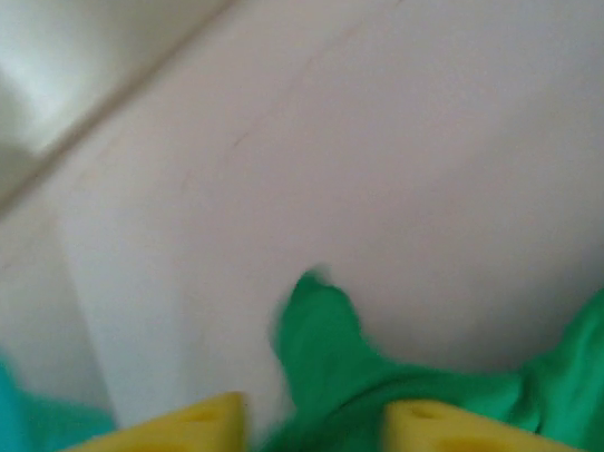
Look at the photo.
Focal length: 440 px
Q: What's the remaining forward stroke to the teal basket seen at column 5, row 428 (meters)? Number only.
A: 0.033
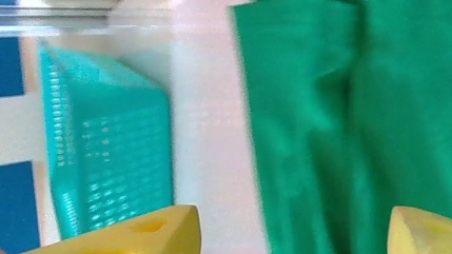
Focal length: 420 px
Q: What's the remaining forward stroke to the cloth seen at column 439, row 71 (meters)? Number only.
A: 0.081
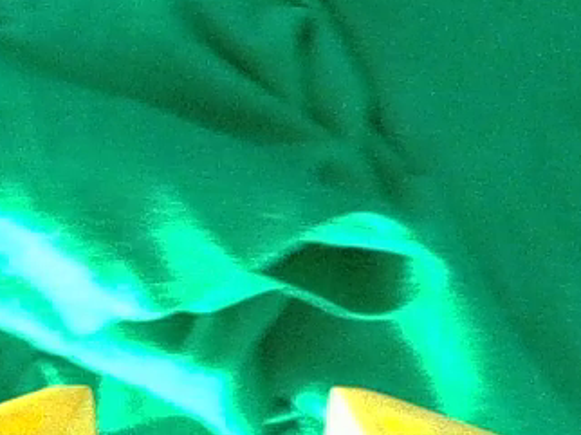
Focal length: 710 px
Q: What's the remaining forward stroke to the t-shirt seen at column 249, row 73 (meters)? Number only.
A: 0.103
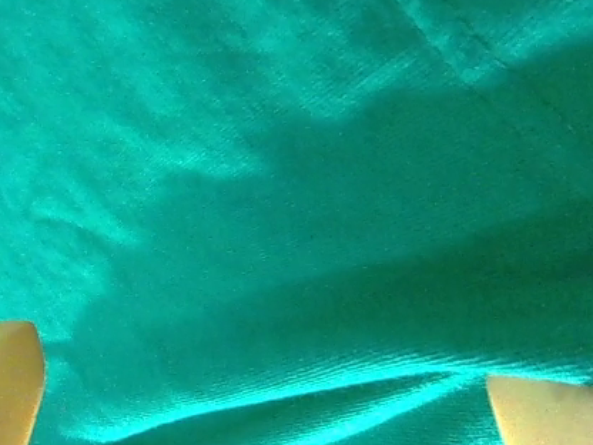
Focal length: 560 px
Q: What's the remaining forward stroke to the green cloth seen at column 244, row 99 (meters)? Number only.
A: 0.029
